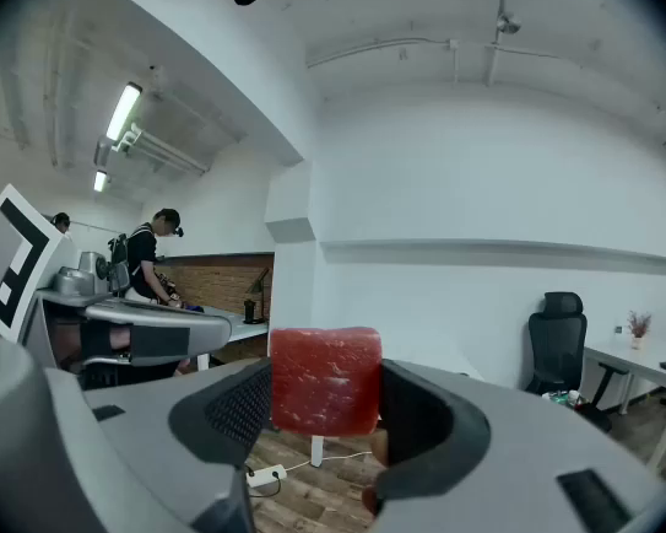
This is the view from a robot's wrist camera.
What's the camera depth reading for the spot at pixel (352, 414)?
Estimated at 0.10 m.
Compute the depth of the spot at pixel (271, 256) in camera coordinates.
1.73 m from the camera.
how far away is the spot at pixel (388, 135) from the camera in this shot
I'd estimate 1.29 m.
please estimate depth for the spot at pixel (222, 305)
Its depth is about 1.96 m.
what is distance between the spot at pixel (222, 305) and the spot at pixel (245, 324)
About 0.77 m.
